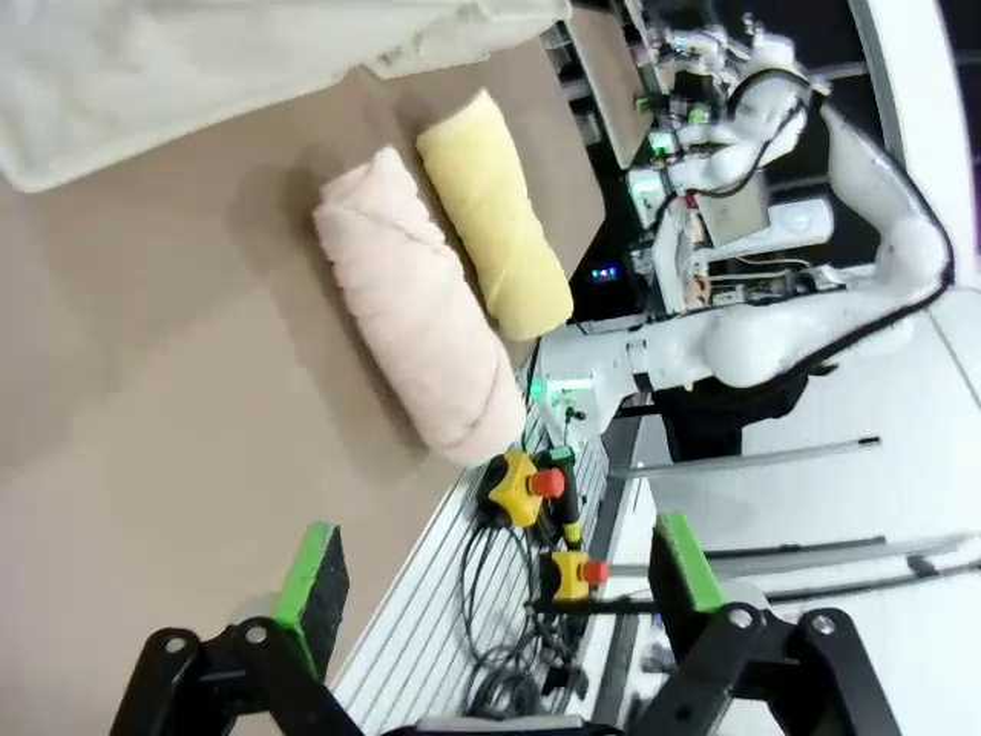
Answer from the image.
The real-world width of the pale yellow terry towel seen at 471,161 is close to 6.7 cm.
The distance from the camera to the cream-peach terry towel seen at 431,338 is 34.1 cm.
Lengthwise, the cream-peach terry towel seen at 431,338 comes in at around 20.8 cm.
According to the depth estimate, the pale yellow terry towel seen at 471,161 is 43.6 cm from the camera.
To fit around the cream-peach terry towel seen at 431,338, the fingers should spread 7.4 cm.
